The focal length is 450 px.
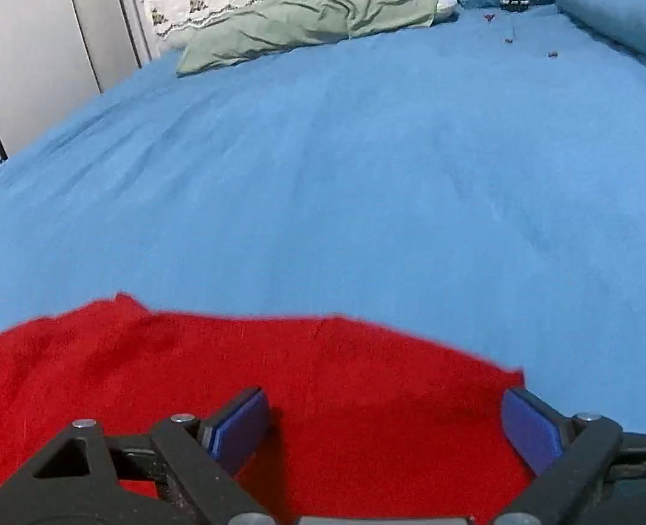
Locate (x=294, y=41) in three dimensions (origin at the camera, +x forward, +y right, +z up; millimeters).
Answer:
(918, -75, 488)

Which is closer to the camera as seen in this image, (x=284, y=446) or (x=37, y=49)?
(x=284, y=446)

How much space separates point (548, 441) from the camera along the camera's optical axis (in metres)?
0.09

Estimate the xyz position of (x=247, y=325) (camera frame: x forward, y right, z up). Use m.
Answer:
(0.176, -0.030, -0.024)

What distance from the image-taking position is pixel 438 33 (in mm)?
742

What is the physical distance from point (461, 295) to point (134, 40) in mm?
1920

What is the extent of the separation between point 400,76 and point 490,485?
493 millimetres

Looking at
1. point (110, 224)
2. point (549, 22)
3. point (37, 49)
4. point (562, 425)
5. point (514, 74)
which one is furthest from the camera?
point (37, 49)

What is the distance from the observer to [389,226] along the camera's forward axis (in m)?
0.24

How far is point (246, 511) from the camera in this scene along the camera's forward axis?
62mm

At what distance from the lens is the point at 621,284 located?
6.18 inches

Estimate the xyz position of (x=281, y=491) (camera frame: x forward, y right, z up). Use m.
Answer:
(0.118, -0.013, -0.065)

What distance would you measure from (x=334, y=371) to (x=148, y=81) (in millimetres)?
1105

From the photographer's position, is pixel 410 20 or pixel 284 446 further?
pixel 410 20

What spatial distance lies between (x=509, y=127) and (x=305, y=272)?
0.20 meters

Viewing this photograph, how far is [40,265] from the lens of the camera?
32.3 cm

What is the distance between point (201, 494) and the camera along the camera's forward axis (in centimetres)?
6.7

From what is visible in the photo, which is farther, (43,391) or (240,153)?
(240,153)

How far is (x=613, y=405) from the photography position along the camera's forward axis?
11.7cm

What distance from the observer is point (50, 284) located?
0.29m

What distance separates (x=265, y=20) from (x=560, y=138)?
0.86 m

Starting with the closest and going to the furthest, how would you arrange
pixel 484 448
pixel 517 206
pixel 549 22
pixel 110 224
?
pixel 484 448
pixel 517 206
pixel 110 224
pixel 549 22

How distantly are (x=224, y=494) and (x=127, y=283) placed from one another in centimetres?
21.9
